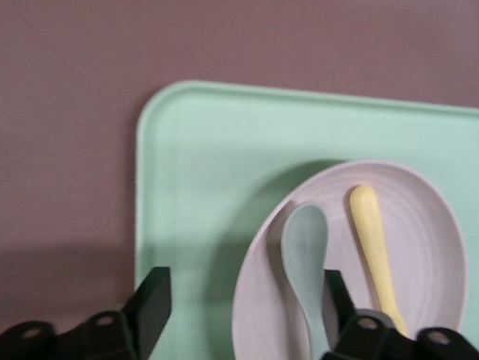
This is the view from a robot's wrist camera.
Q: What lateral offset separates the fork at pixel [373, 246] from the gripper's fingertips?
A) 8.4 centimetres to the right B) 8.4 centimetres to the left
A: A) 8.4 centimetres to the right
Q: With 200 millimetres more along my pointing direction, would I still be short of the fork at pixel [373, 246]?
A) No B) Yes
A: A) No
